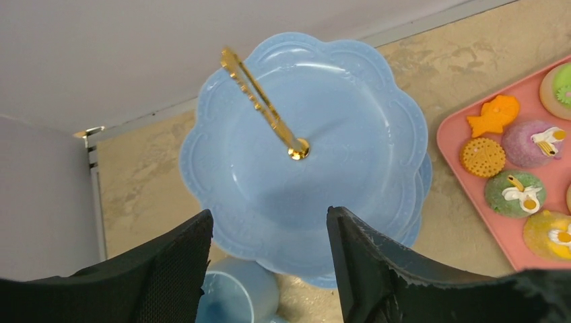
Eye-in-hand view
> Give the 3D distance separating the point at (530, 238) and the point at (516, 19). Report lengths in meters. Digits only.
0.277
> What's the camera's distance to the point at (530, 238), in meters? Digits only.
0.316
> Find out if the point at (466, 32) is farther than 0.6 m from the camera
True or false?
False.
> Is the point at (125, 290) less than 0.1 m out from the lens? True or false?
True.
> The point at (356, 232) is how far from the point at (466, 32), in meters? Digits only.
0.400
